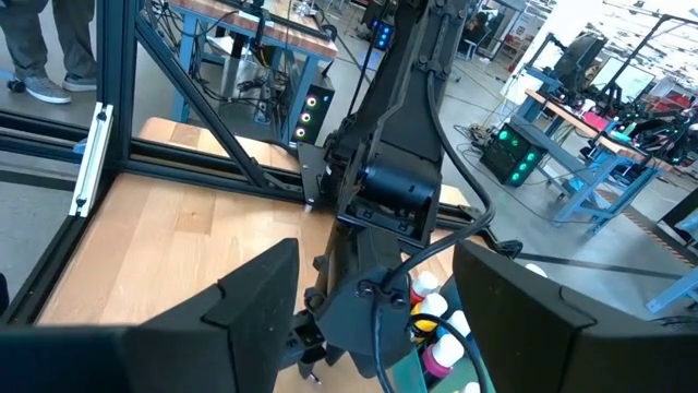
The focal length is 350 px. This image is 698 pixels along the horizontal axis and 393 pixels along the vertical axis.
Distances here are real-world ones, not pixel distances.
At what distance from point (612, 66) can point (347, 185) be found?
15.017 feet

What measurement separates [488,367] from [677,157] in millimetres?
4159

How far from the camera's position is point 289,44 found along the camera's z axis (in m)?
1.669

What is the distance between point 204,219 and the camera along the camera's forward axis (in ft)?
1.721

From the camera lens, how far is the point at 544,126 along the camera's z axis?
3806 mm

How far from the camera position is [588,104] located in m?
3.345

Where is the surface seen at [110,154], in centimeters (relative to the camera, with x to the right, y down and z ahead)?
(-34.1, -5.7, 50.7)

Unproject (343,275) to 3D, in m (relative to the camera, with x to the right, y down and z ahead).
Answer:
(-0.003, 0.057, 0.248)

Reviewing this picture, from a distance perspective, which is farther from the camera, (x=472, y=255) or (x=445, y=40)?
(x=445, y=40)

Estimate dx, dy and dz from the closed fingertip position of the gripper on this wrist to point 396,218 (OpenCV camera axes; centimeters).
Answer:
(3.0, 0.2, 18.3)

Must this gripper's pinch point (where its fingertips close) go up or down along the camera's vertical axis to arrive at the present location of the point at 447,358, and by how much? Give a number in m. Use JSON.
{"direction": "down", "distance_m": 0.156}

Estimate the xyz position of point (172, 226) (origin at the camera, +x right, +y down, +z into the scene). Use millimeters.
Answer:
(-244, 45, 493)

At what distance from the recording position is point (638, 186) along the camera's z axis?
10.302 ft

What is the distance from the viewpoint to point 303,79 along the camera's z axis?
1847 mm

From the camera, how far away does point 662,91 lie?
3.351 meters

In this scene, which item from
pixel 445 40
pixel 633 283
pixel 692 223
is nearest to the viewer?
pixel 445 40

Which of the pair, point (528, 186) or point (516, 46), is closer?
point (528, 186)

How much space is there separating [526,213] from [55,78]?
3.631 meters

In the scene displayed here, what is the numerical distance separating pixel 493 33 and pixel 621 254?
3.674 meters

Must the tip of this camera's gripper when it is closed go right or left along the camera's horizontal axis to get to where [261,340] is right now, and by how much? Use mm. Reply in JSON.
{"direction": "left", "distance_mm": 28}

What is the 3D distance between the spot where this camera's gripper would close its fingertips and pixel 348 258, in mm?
152

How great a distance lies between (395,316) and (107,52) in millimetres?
462

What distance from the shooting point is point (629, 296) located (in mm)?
2699

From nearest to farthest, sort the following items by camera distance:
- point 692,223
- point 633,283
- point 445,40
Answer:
point 445,40
point 633,283
point 692,223

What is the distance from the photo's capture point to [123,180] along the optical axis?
20.68 inches

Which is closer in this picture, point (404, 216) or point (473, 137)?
point (404, 216)

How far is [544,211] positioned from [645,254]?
1.121 m
